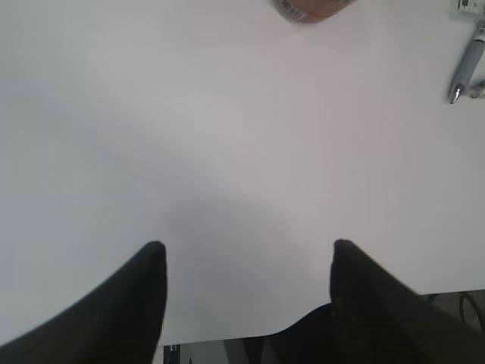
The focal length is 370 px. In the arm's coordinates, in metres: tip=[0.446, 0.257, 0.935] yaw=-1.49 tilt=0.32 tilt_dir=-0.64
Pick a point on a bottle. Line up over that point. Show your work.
Bottle: at (301, 14)
Going straight down, the gripper lands at: (199, 182)
Gap right in the image ≈ 0.071 m
Gap up in the image ≈ 0.121 m
Image right, in the arm's axes = (cos(yaw), sin(yaw)) = (cos(-1.49), sin(-1.49)) = (0.081, -0.997)
Image up, in the arm's axes = (-sin(yaw), cos(yaw)) = (0.997, 0.081)
Move = gap right × image right + gap up × image up = 0.071 × (0.081, -0.997) + 0.121 × (0.997, 0.081) = (0.126, -0.061) m
New position = tip + move = (0.446, 0.257) + (0.126, -0.061) = (0.572, 0.196) m
Distance to move = √(0.126² + (-0.061)²) = 0.140 m
Lined up before moving (within 0.02 m)? 0.140 ≥ 0.02, so no
